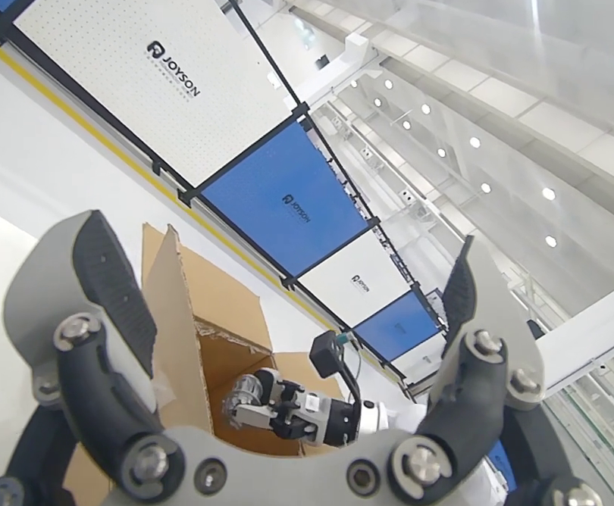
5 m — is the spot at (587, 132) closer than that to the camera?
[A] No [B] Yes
A
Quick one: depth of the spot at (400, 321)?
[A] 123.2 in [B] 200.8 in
B
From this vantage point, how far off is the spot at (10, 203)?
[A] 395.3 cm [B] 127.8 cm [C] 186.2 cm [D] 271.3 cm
B
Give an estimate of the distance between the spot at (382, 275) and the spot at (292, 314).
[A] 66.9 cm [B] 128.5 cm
B
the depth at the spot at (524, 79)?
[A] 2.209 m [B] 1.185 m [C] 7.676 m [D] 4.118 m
C
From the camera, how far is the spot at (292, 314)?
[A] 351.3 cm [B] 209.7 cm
A
